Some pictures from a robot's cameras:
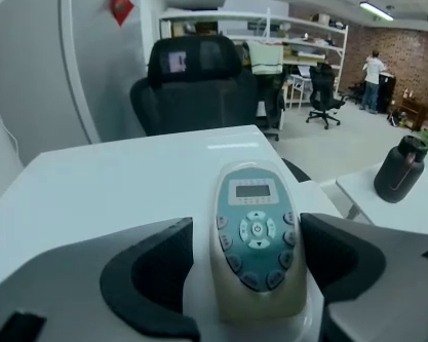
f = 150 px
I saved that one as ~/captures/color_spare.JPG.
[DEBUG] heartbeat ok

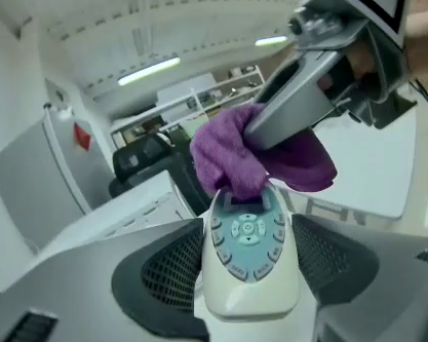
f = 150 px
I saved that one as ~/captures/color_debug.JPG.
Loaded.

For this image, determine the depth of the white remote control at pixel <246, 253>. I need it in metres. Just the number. 0.08
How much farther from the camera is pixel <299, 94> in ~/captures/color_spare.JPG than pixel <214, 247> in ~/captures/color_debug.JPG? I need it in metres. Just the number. 2.59
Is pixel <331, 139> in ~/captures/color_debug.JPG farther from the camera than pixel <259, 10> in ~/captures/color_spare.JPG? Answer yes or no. no
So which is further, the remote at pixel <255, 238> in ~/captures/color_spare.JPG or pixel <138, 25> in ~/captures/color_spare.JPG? pixel <138, 25> in ~/captures/color_spare.JPG
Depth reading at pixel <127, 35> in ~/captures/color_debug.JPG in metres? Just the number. 1.81
